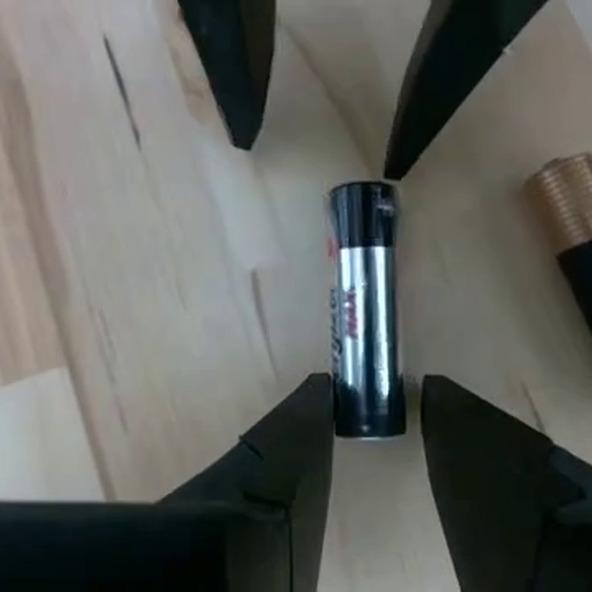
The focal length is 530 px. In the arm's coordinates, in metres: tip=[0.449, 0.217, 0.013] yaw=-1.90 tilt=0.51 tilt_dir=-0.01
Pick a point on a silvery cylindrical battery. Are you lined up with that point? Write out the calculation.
Silvery cylindrical battery: pixel (367, 377)
Where the gripper would land: (376, 394)
Error right in the image ~ -0.001 m
Error up in the image ~ 0.004 m
Image right, in the arm's axes = (cos(yaw), sin(yaw)) = (cos(-1.90), sin(-1.90)) = (-0.323, -0.946)
Image up, in the arm's axes = (-sin(yaw), cos(yaw)) = (0.946, -0.323)
Move = error right * image right + error up * image up = -0.001 * (-0.323, -0.946) + 0.004 * (0.946, -0.323) = (0.004, 0.000) m
New position = tip + move = (0.449, 0.217) + (0.004, 0.000) = (0.453, 0.217) m
Length of the move = sqrt(0.004**2 + 0.000**2) = 0.004 m
Lined up (within 0.02 m)? 0.004 < 0.02, so yes
